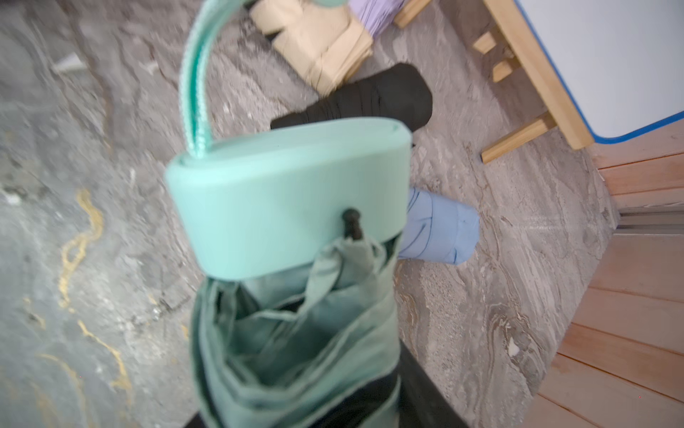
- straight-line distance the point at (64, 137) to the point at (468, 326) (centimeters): 40
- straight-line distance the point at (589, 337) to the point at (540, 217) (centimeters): 18
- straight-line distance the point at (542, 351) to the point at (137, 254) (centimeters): 47
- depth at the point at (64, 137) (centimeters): 16
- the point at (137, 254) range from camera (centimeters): 17
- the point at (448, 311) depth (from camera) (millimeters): 267
